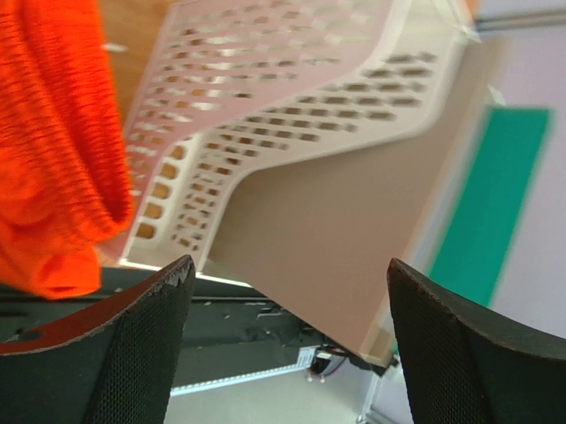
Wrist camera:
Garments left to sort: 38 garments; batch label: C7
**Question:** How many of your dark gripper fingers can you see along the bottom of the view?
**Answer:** There are two dark gripper fingers in view.

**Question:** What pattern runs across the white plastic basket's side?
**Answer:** Rows of small rounded slots

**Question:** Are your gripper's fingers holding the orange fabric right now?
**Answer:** No, they aren't.

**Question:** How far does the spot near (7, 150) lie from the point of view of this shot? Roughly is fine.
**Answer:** It's 258mm away.

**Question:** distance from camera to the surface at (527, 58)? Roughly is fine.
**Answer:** I'd estimate 868mm.

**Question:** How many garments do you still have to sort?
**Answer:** 38 garments

